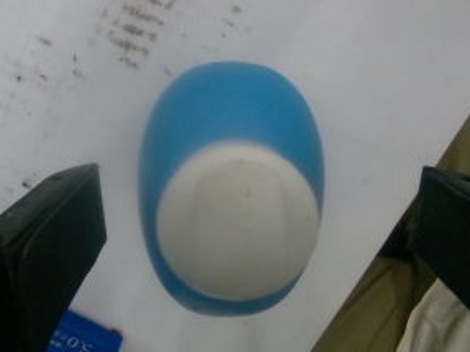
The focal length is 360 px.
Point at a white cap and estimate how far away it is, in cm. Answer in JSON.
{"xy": [239, 213], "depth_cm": 6.0}
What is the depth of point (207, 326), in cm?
28.3
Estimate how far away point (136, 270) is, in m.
0.273
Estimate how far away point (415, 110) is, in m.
0.257
